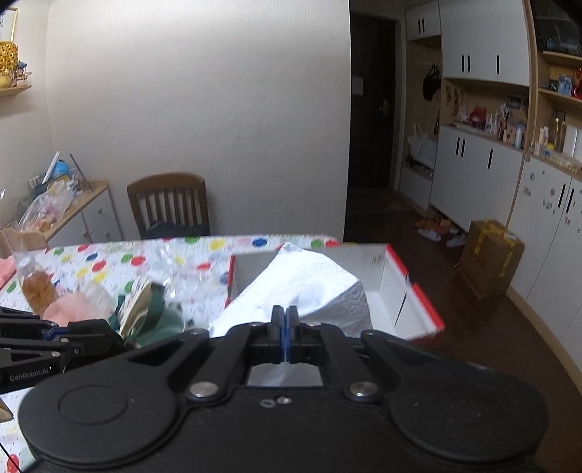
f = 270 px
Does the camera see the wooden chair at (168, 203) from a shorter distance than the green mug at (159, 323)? no
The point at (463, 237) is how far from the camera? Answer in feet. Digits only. 6.7
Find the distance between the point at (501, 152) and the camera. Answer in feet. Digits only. 4.4
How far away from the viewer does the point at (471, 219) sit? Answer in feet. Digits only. 5.9
